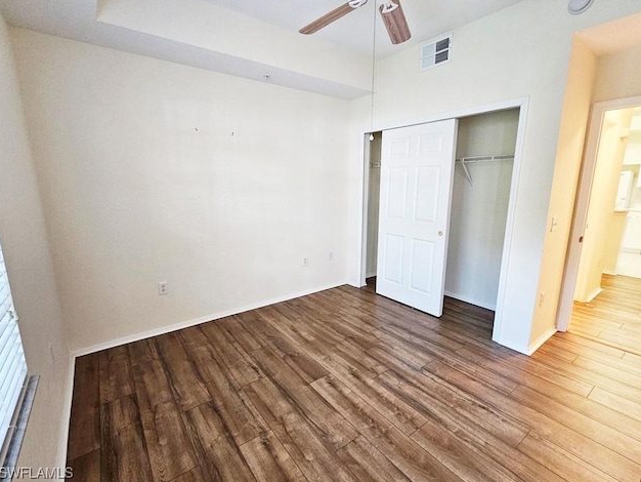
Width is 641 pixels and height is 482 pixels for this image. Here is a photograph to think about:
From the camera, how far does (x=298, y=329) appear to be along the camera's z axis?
9.84ft

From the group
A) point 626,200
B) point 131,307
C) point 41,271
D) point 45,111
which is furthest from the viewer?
point 626,200

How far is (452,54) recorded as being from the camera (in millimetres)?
2754

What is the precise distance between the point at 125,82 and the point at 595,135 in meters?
4.05

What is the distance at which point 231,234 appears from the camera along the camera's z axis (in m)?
3.19

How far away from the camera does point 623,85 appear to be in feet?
7.88

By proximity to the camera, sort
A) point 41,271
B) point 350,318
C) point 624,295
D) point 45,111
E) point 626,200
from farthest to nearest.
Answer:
point 626,200 → point 624,295 → point 350,318 → point 45,111 → point 41,271

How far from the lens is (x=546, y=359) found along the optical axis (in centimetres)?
248

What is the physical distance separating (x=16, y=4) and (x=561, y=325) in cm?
492

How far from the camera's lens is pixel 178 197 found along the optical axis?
2.82 m

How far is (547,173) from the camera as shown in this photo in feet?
7.55

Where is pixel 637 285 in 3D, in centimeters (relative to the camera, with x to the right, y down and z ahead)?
(453, 64, 418)

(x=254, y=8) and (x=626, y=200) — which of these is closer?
(x=254, y=8)

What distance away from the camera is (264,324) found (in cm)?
310

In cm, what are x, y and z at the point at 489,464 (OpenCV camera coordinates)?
(91, 119, 157)

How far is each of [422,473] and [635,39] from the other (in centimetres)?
332

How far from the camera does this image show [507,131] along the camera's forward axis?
10.00 ft

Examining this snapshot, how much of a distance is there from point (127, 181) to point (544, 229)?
351cm

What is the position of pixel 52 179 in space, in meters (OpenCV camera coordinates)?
(-2.04, -0.46, 2.26)

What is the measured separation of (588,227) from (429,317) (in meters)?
2.08

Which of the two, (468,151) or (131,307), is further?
(468,151)

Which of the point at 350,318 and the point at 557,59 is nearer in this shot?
the point at 557,59

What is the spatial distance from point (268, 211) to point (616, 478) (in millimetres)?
3251
